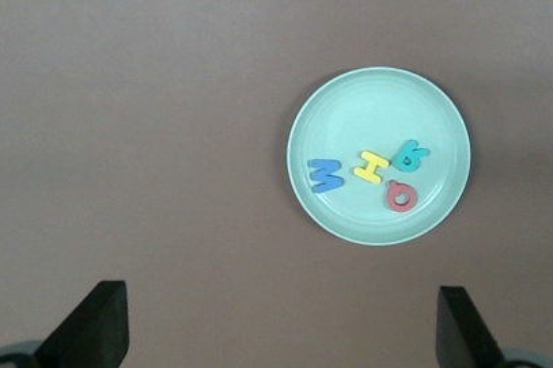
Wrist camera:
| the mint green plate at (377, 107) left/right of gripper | Right |
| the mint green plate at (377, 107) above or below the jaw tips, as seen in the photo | Above |
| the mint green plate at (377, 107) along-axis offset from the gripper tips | 429 millimetres |
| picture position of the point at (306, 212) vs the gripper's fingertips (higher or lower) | Higher |
